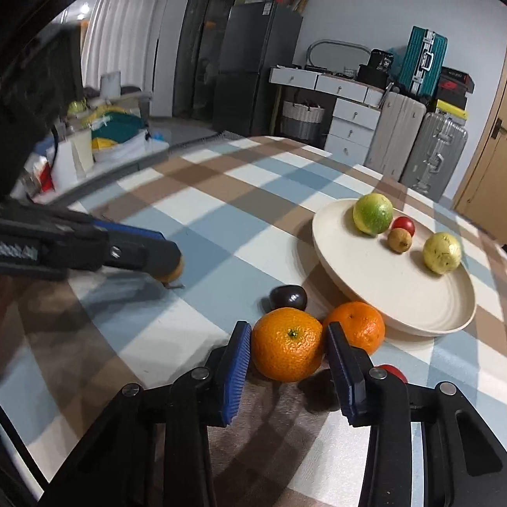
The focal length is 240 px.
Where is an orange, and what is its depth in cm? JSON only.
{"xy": [286, 340], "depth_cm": 10.9}
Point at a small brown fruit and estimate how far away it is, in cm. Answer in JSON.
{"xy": [398, 240], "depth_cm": 24.5}
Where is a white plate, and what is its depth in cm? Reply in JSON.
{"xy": [418, 302], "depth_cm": 20.8}
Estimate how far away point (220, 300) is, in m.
0.172
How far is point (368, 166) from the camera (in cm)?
164.1
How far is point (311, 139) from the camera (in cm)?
179.0
